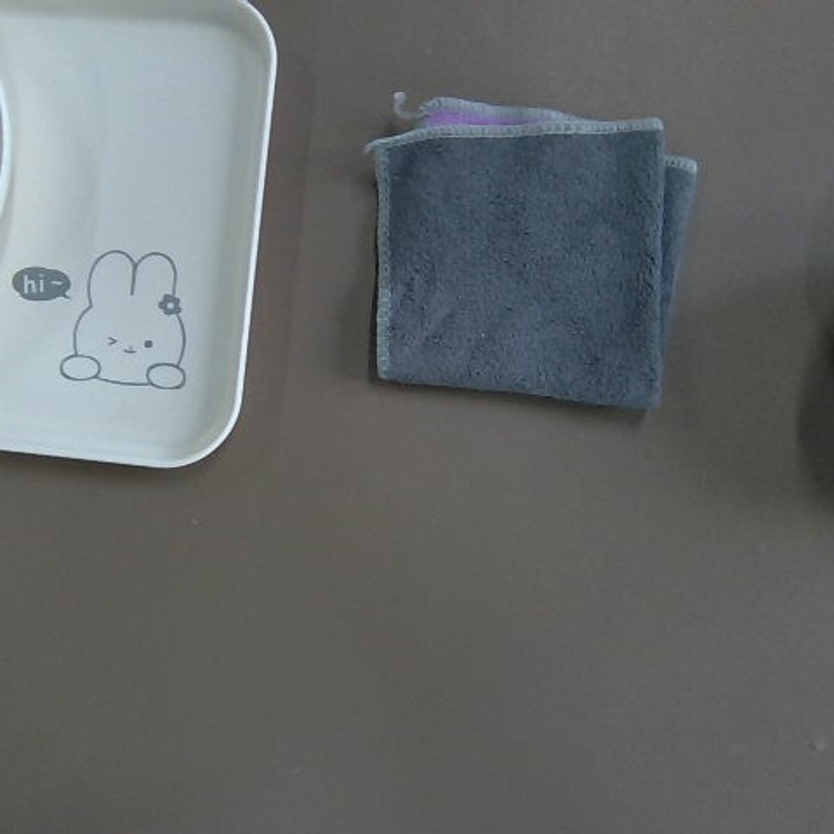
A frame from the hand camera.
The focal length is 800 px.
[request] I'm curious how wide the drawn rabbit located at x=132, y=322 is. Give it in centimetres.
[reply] 5.0 cm
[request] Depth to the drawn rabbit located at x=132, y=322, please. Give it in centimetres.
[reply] 37.2 cm
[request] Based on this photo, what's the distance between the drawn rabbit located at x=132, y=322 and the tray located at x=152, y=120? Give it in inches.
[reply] 3.8 in
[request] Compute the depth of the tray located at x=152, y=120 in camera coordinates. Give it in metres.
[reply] 0.377 m
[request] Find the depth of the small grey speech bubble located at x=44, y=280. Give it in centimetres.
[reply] 37.8 cm
